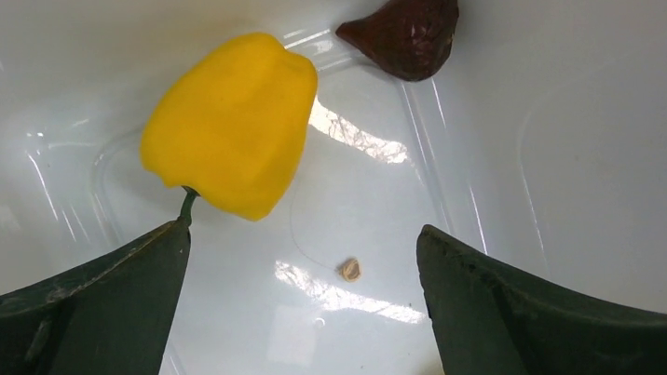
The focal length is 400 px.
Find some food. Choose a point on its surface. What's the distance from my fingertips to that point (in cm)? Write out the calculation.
Where the fingertips would meet: pixel (300, 231), depth ≈ 14.9 cm
Food: pixel (401, 36), depth ≈ 21.1 cm
Forward = object depth − fingertip depth = 21.1 − 14.9 = 6.2 cm
Right of the fingertips ≈ 5.2 cm
Down from the fingertips ≈ -9.4 cm
Distance = √(forward² + right² + down²) = √(6.2² + 5.2² + (-9.4)²) = 12.4 cm
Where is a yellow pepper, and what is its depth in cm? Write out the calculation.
Position in the image: (226, 127)
Opposite edges: (201, 194), (269, 35)
Span in pixels = √((269 − 201)² + (194 − 35)²) = 173 px
Actual span ≈ 7.9 cm
Distance from the camera = focal length × actual span / span in pixels = 400 × 7.9 / 173 = 18.3 cm
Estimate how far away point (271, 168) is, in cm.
18.6
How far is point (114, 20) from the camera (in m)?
0.224
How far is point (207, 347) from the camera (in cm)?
25.9
